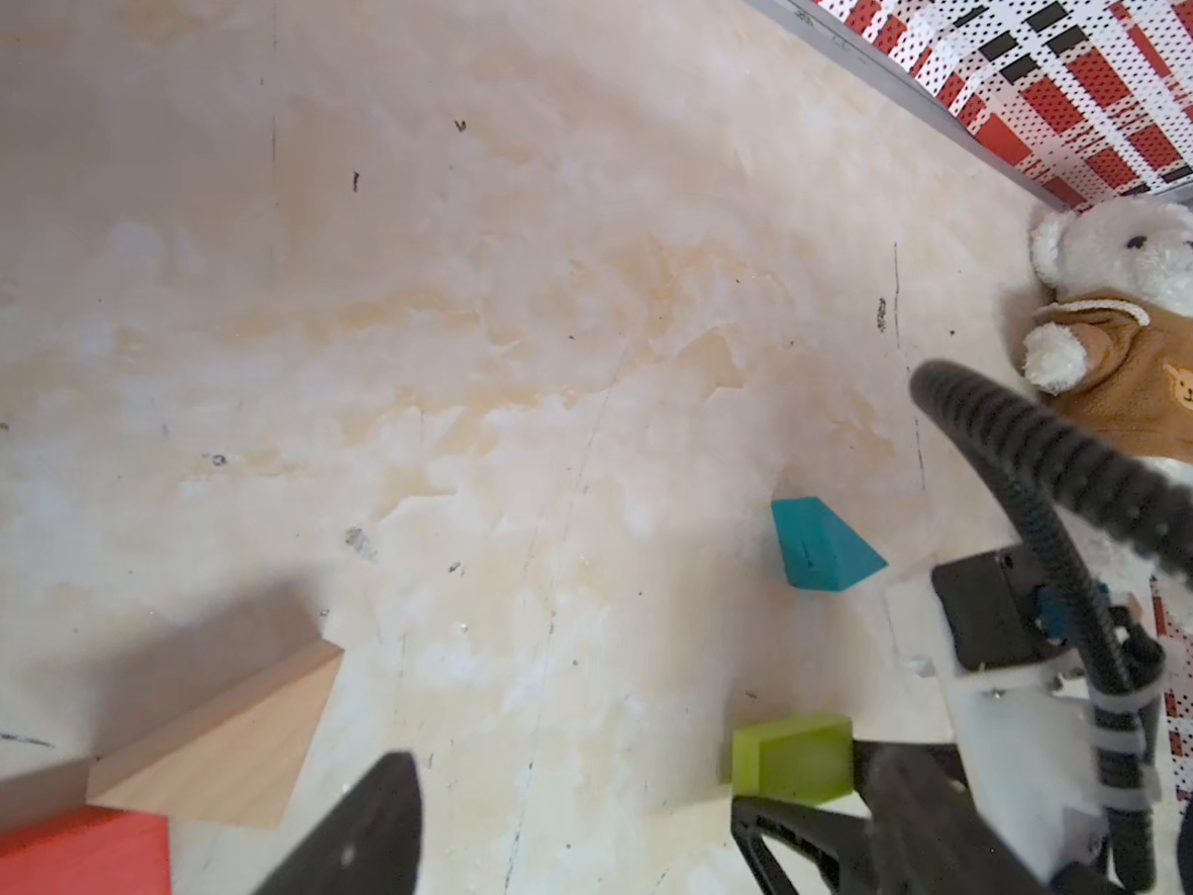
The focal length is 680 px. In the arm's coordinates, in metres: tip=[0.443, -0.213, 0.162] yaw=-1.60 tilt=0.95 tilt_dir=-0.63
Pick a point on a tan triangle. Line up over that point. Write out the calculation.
Tan triangle: at (215, 767)
Spot straight below the gripper: (351, 693)
Error right in the image ≈ -0.038 m
Error up in the image ≈ -0.010 m
Image right, in the arm's axes = (cos(yaw), sin(yaw)) = (cos(-1.60), sin(-1.60)) = (-0.029, -1.000)
Image up, in the arm's axes = (-sin(yaw), cos(yaw)) = (1.000, -0.029)
Move = error right × image right + error up × image up = -0.038 × (-0.029, -1.000) + (-0.010) × (1.000, -0.029) = (-0.009, 0.038) m
New position = tip + move = (0.443, -0.213) + (-0.009, 0.038) = (0.434, -0.175) m
Distance to move = √((-0.009)² + 0.038²) = 0.039 m
Lined up before the move (within 0.02 m)? 0.039 ≥ 0.02, so no
